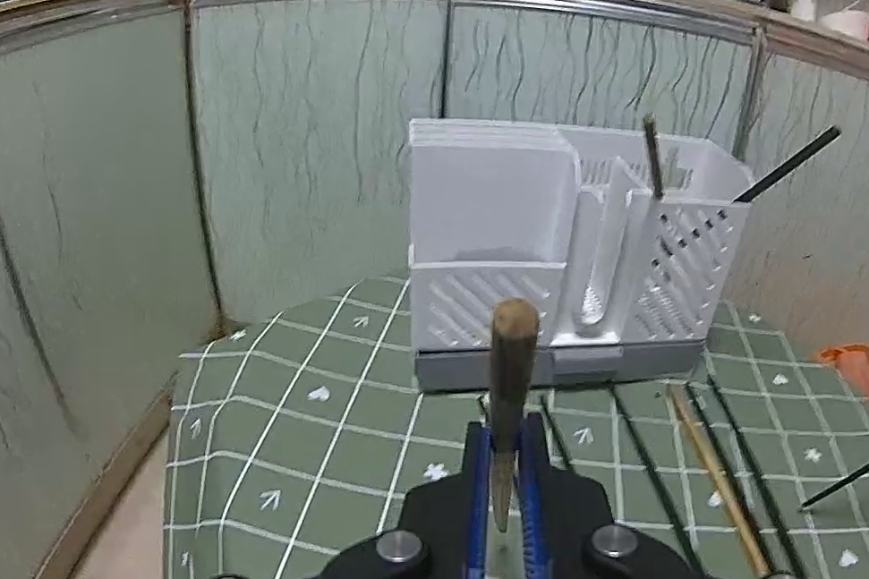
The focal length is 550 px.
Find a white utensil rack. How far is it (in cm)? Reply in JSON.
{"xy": [544, 213], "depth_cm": 36.2}
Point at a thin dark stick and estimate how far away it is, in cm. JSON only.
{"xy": [748, 455], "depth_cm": 37.4}
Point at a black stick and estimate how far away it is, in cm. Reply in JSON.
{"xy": [828, 137], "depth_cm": 30.8}
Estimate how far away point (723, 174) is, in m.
0.395
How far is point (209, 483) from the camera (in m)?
0.314
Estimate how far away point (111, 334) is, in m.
0.699
